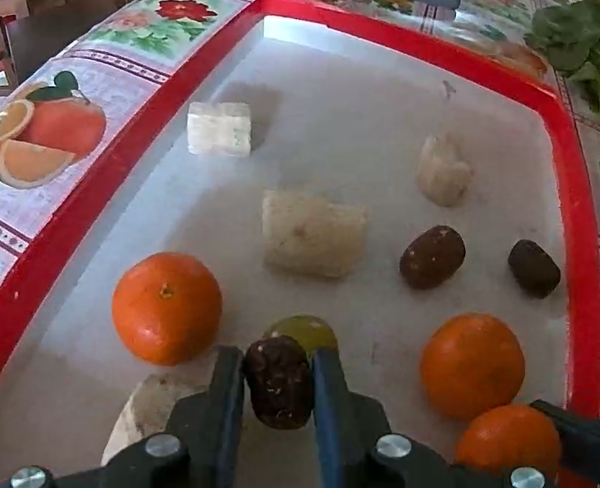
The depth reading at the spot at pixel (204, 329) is 0.13 m.
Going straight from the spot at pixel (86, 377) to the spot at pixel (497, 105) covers 0.26 m.
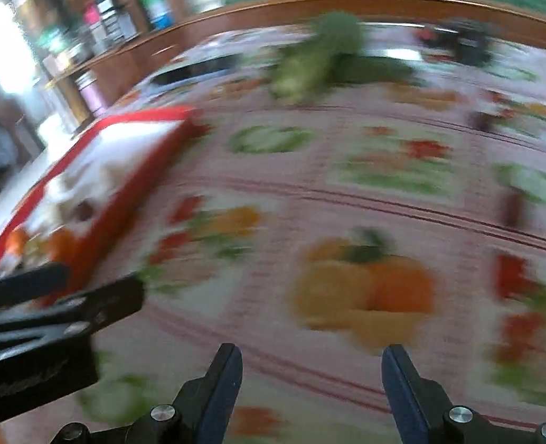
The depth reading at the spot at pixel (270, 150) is 0.28 m.
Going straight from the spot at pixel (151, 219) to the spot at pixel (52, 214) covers 0.13 m.
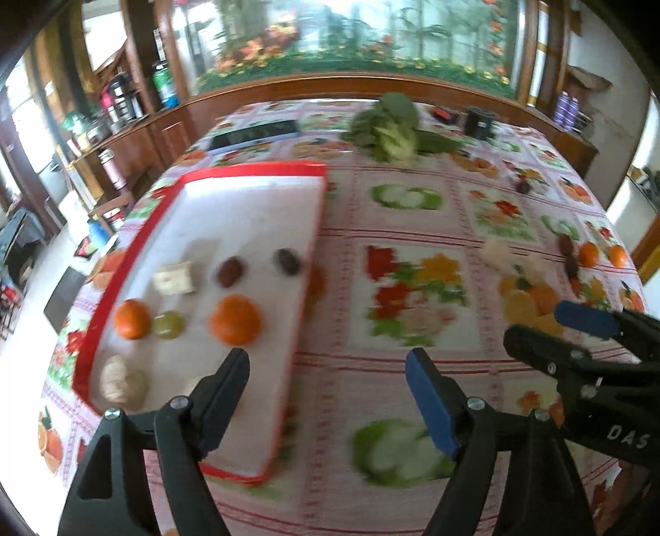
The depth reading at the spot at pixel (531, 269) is 0.18 m.
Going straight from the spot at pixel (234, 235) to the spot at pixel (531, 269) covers 0.29 m.
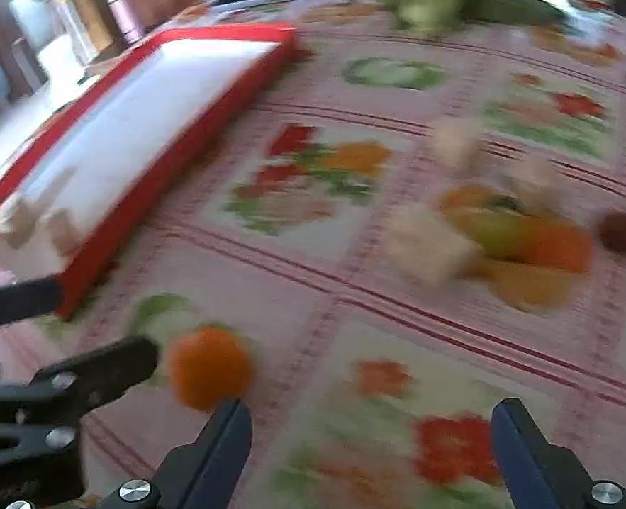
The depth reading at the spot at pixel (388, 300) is 0.20 m.
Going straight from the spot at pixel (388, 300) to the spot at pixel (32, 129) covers 3.09 m.
